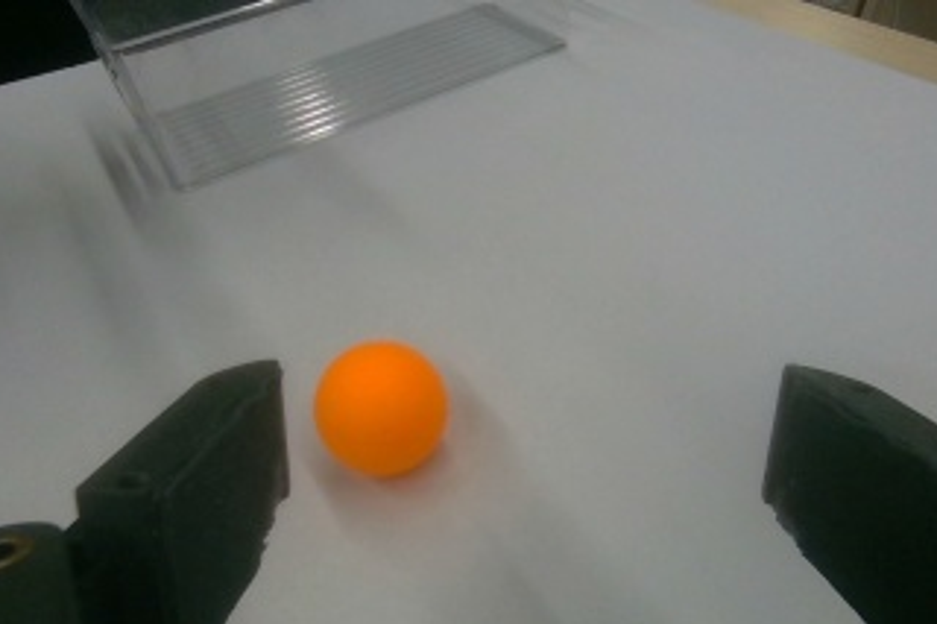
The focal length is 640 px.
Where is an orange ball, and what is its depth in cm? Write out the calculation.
Position in the image: (379, 402)
Opposite edges: (335, 361), (428, 455)
Apparent size = sqrt((428 - 335)^2 + (455 - 361)^2) = 132 px
Actual size ≈ 3.9 cm
Distance = focal length * actual size / apparent size = 640 * 3.9 / 132 = 18.9 cm
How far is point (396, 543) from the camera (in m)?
0.189
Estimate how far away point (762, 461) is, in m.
0.199
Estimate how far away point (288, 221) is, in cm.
29.9
